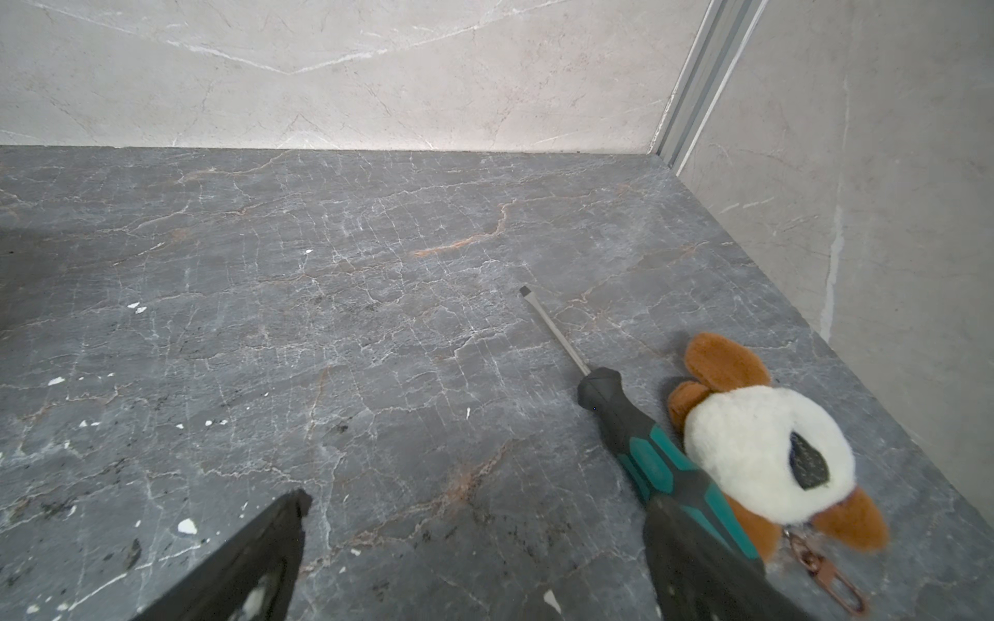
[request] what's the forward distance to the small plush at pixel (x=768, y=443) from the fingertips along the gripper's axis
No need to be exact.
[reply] 0.06 meters
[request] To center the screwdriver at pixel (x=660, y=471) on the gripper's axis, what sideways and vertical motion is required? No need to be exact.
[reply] 0.08 meters right and 0.05 meters down
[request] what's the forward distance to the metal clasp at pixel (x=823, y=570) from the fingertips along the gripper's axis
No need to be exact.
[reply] 0.03 meters
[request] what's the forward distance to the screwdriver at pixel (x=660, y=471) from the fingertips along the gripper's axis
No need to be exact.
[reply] 0.05 meters
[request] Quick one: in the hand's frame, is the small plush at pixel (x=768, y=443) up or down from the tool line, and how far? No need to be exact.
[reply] 0.04 meters down
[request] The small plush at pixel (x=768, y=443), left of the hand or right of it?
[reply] right
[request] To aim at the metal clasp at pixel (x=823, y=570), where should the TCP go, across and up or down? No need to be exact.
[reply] 0.16 meters right and 0.08 meters down
